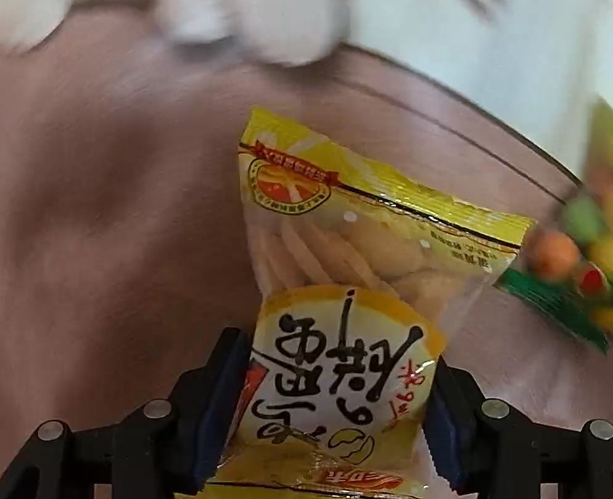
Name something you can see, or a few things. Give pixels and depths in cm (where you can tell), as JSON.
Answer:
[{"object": "cat-print mat", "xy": [85, 213], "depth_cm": 11.0}, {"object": "green candy pack", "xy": [605, 243]}, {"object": "yellow cracker pack", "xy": [352, 262], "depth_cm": 9.5}]

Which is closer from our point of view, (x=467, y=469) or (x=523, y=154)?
(x=467, y=469)

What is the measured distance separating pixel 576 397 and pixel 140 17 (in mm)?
246

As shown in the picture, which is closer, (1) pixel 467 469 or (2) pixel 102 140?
(1) pixel 467 469

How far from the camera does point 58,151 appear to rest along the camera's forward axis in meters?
0.11

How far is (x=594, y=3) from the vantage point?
0.10 meters

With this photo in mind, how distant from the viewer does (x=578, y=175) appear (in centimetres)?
11.8

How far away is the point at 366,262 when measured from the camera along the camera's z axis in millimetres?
95

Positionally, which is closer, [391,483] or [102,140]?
[391,483]

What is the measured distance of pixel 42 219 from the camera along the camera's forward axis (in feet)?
0.35

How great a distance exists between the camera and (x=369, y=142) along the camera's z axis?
0.394ft

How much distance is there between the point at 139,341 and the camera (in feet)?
0.36

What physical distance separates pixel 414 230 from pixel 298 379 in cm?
4.8

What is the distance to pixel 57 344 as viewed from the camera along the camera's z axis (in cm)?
10.4

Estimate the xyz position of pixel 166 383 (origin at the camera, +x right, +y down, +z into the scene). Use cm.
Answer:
(-4.4, 4.2, 10.8)

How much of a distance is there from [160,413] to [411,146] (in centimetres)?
10.9

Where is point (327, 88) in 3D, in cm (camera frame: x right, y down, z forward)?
(0.7, -5.4, 11.9)

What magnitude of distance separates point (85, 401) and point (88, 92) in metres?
0.11
